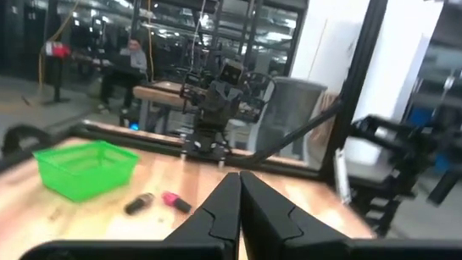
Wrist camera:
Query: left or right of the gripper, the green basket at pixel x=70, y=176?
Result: In the photo, the green basket is found to the left of the gripper.
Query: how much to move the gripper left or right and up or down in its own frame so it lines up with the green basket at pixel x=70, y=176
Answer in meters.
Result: The in-plane displacement from the gripper axis to the green basket at pixel x=70, y=176 amounts to 0.243 metres to the left and 0.158 metres down.
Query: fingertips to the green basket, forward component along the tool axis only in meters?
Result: The green basket lies ahead of the gripper tips, along the gripper axis, by 0.288 metres.
